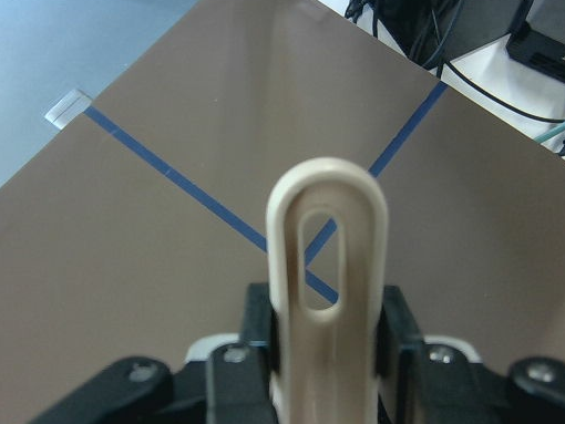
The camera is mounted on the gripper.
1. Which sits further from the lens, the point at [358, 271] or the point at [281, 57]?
the point at [281, 57]
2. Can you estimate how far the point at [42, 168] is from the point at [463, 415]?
17.6 inches
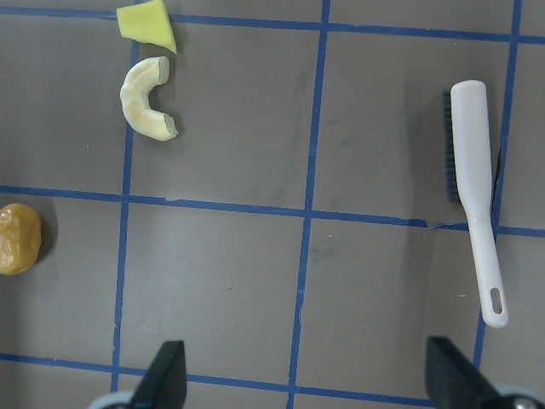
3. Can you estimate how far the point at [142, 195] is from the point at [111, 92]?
5.6 inches
